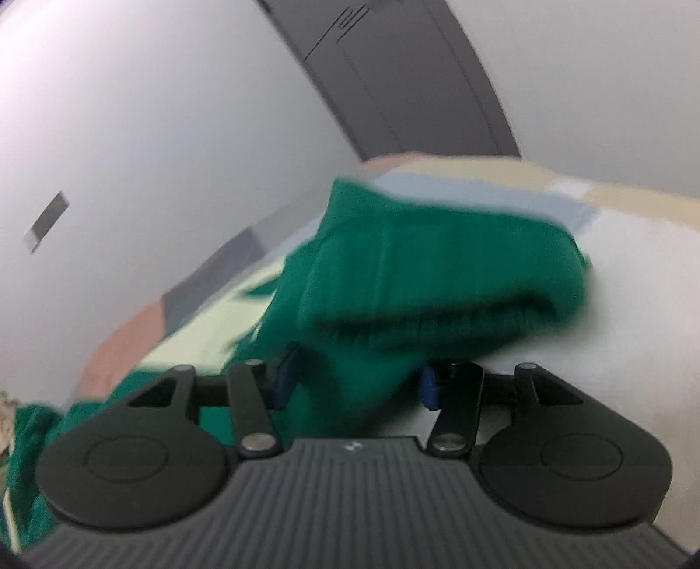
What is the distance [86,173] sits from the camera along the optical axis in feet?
3.281

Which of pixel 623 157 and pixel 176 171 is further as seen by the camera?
pixel 176 171

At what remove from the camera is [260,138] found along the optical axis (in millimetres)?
1295

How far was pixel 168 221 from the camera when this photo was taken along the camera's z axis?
121.7cm

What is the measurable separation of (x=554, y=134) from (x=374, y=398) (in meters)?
0.660

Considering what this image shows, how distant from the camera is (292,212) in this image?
35.1cm

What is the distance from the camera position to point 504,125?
632 mm

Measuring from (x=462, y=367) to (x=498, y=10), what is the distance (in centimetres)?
66.0

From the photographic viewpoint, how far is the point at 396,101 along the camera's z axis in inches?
36.59

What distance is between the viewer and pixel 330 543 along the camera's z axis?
34 millimetres

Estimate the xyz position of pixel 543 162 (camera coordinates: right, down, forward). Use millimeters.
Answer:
(411, -242, 596)

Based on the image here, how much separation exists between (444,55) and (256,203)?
39.28 inches

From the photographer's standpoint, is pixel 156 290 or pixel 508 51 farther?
pixel 156 290

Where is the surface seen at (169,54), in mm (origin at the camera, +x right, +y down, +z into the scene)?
(-817, -964, 1020)

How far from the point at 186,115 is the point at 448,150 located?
107.0 centimetres

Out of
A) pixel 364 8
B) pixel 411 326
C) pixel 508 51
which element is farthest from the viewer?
pixel 364 8

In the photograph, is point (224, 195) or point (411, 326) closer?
point (411, 326)

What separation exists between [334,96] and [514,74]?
894mm

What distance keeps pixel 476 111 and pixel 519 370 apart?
0.766m

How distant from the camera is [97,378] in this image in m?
0.291

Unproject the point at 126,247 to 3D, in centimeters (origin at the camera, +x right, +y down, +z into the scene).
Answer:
(-99.4, -11.1, 115.8)

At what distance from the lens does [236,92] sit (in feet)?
3.917

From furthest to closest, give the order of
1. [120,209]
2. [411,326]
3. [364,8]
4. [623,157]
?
[120,209] > [364,8] > [623,157] > [411,326]
